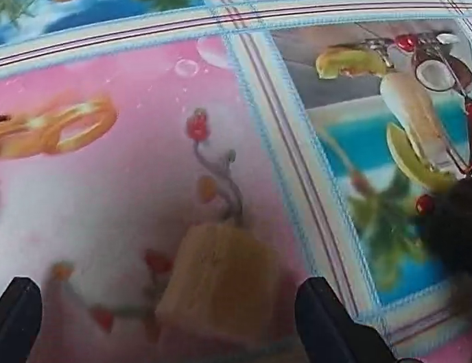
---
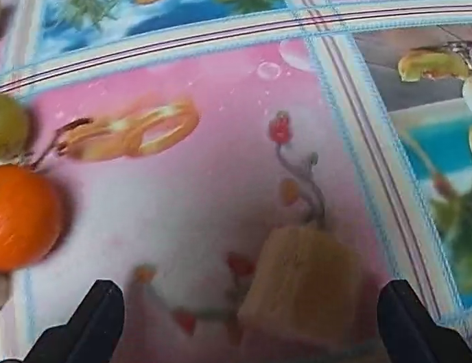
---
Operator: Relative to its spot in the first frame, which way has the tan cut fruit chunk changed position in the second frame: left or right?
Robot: Right.
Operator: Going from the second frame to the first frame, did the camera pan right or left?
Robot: Right.
